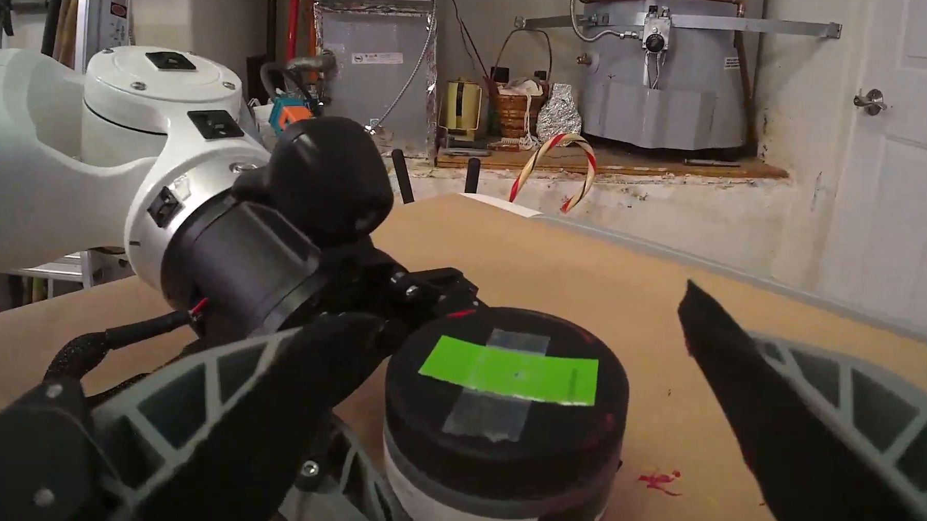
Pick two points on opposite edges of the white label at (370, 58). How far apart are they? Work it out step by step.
True size ≈ 15.8 cm
Edges: (352, 58), (403, 58)
Size in pixels = 403 - 352 = 51 px
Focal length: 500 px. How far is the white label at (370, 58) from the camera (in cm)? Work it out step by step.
Depth = focal length · true size / size in pixels = 500 · 15.8 / 51 = 154.9 cm
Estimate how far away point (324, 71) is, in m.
1.495
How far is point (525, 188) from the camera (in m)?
1.404
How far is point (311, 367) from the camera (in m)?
0.090
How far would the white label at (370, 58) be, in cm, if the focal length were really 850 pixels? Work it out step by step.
Depth = focal length · true size / size in pixels = 850 · 15.8 / 51 = 263.3 cm
